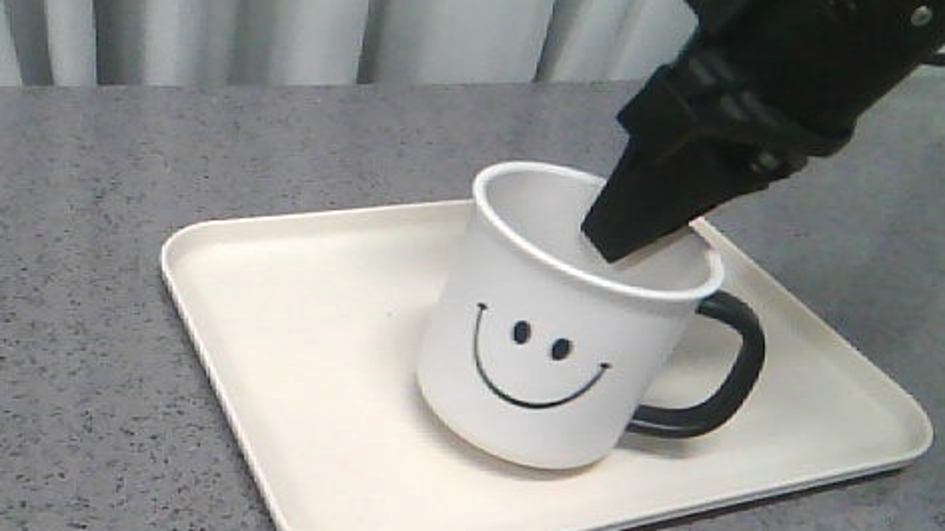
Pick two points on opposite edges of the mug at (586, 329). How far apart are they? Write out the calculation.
Physical size ≈ 12.6 cm
Opposite edges: (447, 283), (751, 384)
Size in pixels = √((751 − 447)² + (384 − 283)²) = 320 px
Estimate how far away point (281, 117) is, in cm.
58.9
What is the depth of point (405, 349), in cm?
42.7
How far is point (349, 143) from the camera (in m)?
0.576
